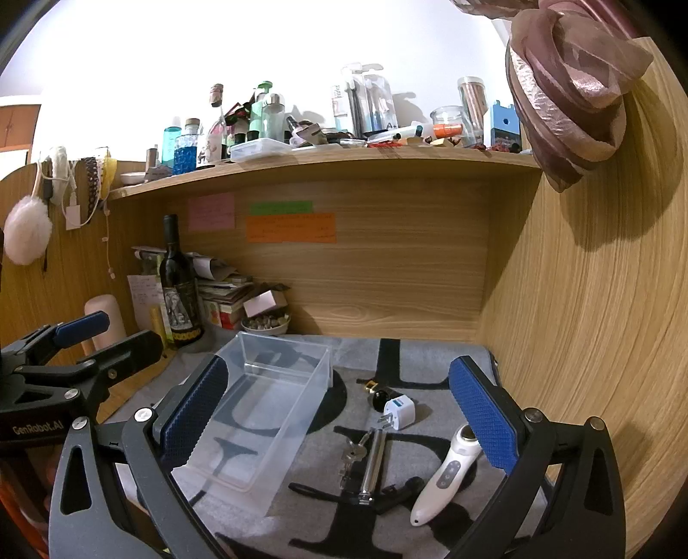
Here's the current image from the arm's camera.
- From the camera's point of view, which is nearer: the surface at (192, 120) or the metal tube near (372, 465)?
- the metal tube near (372, 465)
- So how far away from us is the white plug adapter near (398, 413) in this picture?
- 0.301 metres
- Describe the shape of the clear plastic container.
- It is a rectangular, open-topped box.
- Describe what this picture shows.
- Black gripper jaws with blue pads reach over a cloth-covered desk holding a clear plastic bin, keys, a white plug adapter and a white handheld device, with a dark bottle and a cluttered wooden shelf behind.
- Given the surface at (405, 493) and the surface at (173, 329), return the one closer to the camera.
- the surface at (405, 493)
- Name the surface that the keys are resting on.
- The keys are resting on a grey cloth with a bold black pattern.
